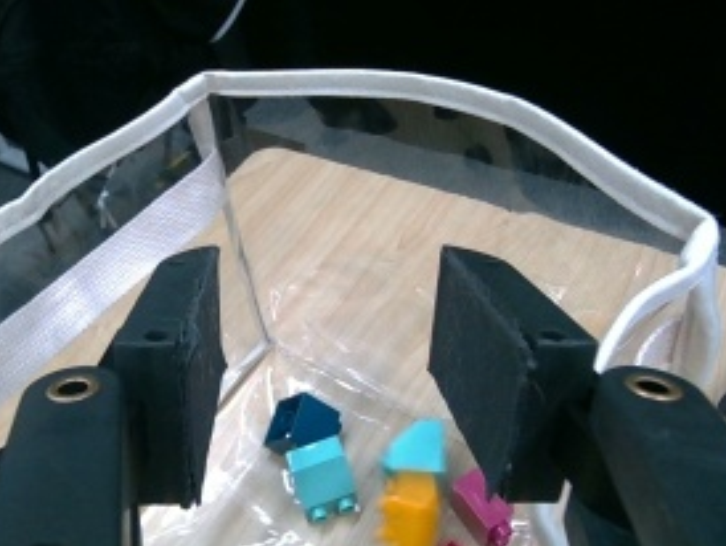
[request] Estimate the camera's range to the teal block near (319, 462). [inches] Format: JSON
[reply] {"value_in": 12.5}
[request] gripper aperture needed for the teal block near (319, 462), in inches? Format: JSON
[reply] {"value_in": 1.3}
